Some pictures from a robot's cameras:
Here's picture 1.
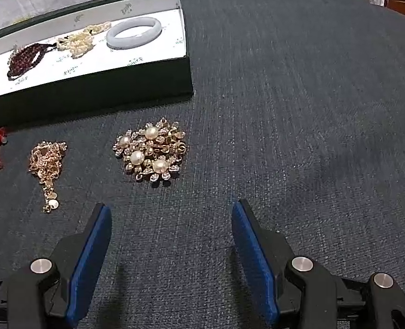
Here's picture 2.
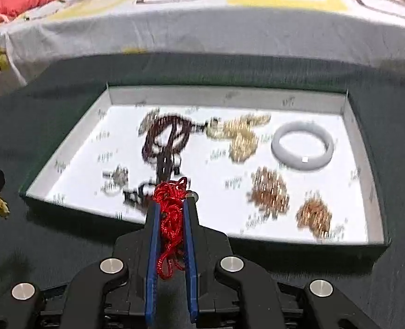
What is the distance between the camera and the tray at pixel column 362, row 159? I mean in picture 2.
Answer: 25.6 cm.
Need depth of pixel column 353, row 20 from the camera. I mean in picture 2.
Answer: Roughly 42.1 cm from the viewpoint.
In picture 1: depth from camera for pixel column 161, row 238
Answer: Around 15.2 cm.
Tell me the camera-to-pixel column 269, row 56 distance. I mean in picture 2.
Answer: Estimated at 48.9 cm.
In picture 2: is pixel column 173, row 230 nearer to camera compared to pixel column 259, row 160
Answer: Yes.
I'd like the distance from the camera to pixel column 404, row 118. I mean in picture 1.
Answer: 18.8 cm.
